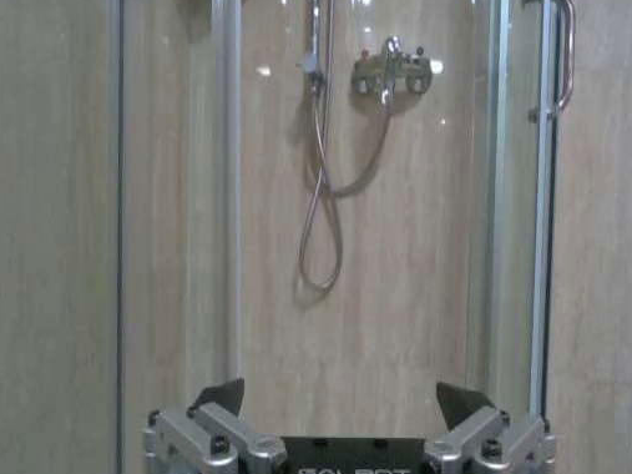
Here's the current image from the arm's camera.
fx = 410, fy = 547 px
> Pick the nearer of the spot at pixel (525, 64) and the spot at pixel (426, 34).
the spot at pixel (525, 64)
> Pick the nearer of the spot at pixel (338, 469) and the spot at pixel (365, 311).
the spot at pixel (338, 469)
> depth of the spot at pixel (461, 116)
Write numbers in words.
one thousand seventy-nine millimetres
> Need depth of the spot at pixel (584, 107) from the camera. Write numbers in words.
one thousand thirty-one millimetres
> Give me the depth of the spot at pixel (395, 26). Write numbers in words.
one thousand one hundred eighteen millimetres
